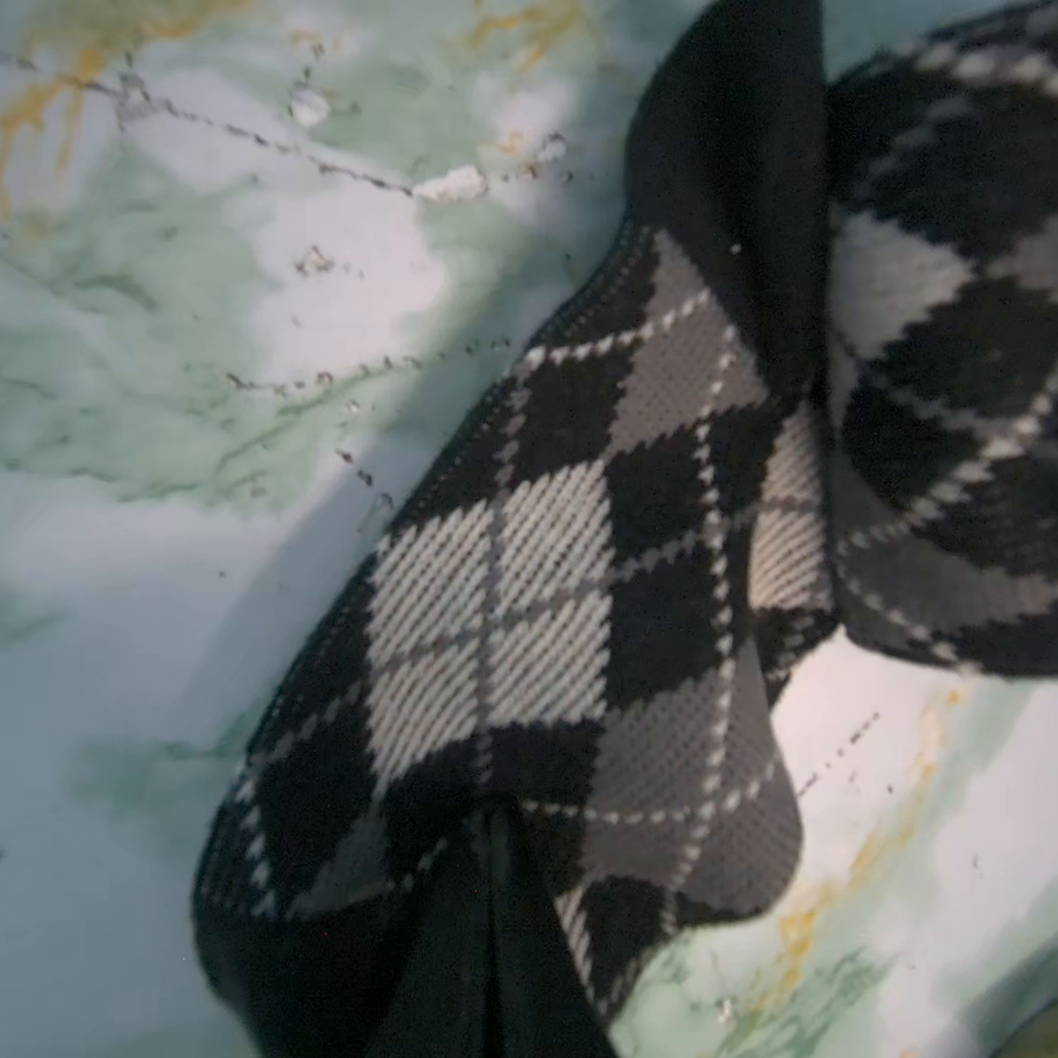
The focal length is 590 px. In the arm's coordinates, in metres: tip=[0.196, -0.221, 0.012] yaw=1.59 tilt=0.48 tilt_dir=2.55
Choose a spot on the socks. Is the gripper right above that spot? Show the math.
Socks: pixel (561, 586)
Going straight down, the gripper lands at: (466, 813)
Gap right in the picture ≈ 0.010 m
Gap up in the picture ≈ 0.040 m
Picture right, in the arm's axes = (cos(yaw), sin(yaw)) = (cos(1.59), sin(1.59)) = (-0.019, 1.000)
Picture up, in the arm's axes = (-sin(yaw), cos(yaw)) = (-1.000, -0.019)
Move = gap right · picture right + gap up · picture up = 0.010 · (-0.019, 1.000) + 0.040 · (-1.000, -0.019) = (-0.040, 0.009) m
Goal = tip + move = (0.196, -0.221) + (-0.040, 0.009) = (0.156, -0.212) m
Length of the move = √((-0.040)² + 0.009²) = 0.041 m
Lined up (within 0.02 m)? 0.041 ≥ 0.02, so no
